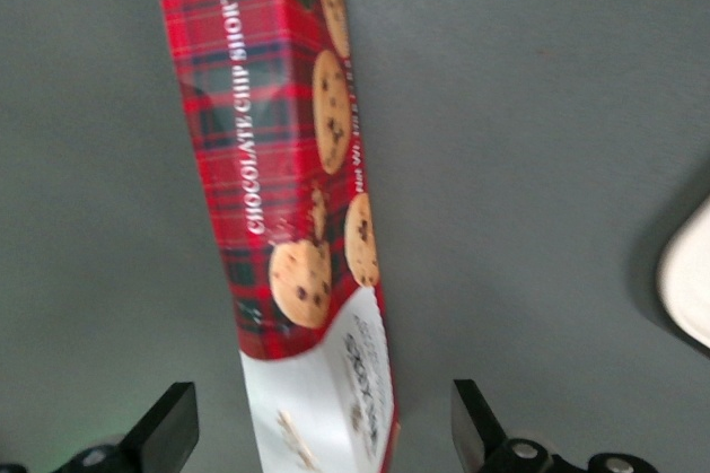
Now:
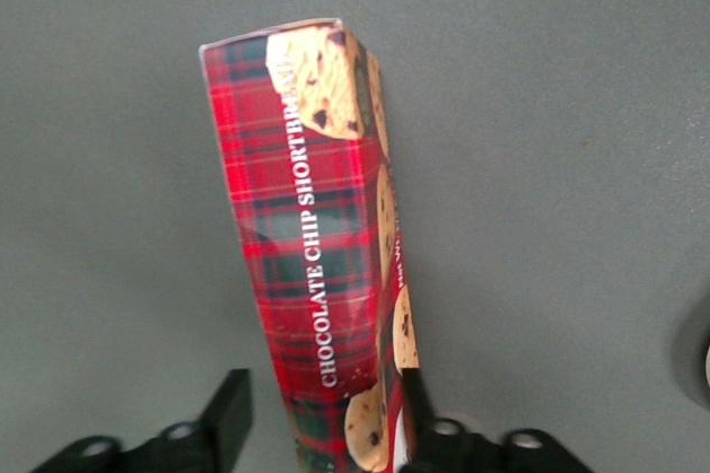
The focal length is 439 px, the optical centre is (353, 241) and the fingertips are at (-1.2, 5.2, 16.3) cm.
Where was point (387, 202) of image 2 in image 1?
[336, 91]
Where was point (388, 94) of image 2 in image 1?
[352, 5]
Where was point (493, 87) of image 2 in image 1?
out of view
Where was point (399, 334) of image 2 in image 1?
[353, 234]
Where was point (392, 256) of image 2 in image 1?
[346, 154]
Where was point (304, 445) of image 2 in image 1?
[235, 294]
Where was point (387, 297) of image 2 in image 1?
[339, 189]
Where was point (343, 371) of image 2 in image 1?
[269, 219]
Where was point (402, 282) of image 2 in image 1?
[361, 188]
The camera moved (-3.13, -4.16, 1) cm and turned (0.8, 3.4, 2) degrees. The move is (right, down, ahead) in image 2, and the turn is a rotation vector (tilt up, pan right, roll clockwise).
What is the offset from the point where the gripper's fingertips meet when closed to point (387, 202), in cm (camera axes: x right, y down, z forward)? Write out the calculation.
In image 1: (336, 91)
Lens distortion: small
Without the rotation = (336, 91) rotated by (-0.8, -3.4, -2) degrees = (305, 98)
Parallax in y = 98 - 202 = -104 px
Pixels from centre = 98 - 241 = -143 px
Depth = (focal length · move down - pixels from centre · move ahead) / parallax = (439 · (-4.16) - (-143) · 1) / (-104) = (-1826.24 - (-143)) / (-104) = -1683.24 / (-104) = 16.2 cm
Right of the camera = (x - centre x) · depth / focal length = (387 - 353) · 16.2 / 439 = 1.3 cm
Down from the camera = (y - centre y) · depth / focal length = (202 - 241) · 16.2 / 439 = -1.4 cm
From the fingertips = (right, down, depth) - fingertips = (1.3, -1.4, 16.2) - (-1.2, 5.2, 16.3) = (2.5, -6.6, -0.1) cm
Between the fingers? no
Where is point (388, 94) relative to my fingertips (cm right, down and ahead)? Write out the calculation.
In image 1: (352, 5)
Lens distortion: small
Without the rotation = (352, 5) rotated by (-0.8, -3.4, -2) degrees = (318, 13)
Parallax in y = 13 - 94 = -81 px
Pixels from centre = 13 - 241 = -228 px
Depth = (focal length · move down - pixels from centre · move ahead) / parallax = (439 · (-4.16) - (-228) · 1) / (-81) = (-1826.24 - (-228)) / (-81) = -1598.24 / (-81) = 19.7 cm
Right of the camera = (x - centre x) · depth / focal length = (388 - 353) · 19.7 / 439 = 1.6 cm
Down from the camera = (y - centre y) · depth / focal length = (94 - 241) · 19.7 / 439 = -6.6 cm
From the fingertips = (right, down, depth) - fingertips = (1.6, -6.6, 19.7) - (-1.2, 5.2, 16.3) = (2.8, -11.8, 3.4) cm
Between the fingers? no
